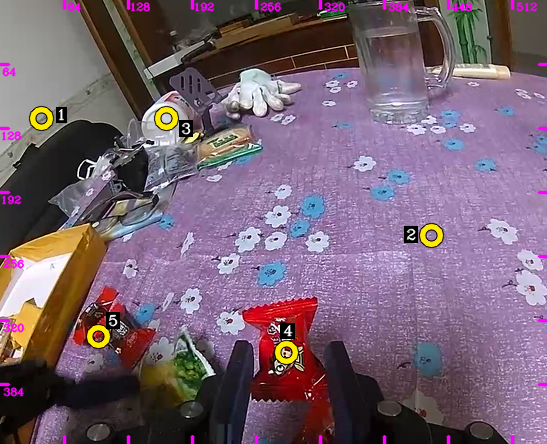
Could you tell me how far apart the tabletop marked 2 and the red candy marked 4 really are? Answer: around 146 mm
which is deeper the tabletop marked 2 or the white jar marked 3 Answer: the white jar
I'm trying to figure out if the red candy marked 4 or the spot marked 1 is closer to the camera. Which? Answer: the red candy marked 4
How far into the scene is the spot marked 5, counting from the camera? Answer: around 221 mm
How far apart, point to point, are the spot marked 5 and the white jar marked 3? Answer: around 377 mm
